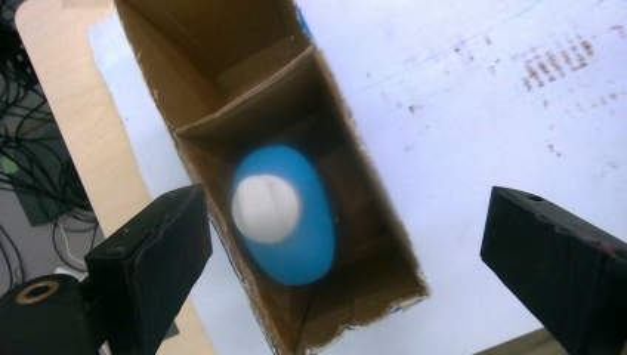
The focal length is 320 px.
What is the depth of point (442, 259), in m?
0.330
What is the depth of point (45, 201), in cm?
109.5
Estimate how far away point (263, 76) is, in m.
0.347
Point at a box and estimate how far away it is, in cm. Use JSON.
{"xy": [238, 76], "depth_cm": 34.9}
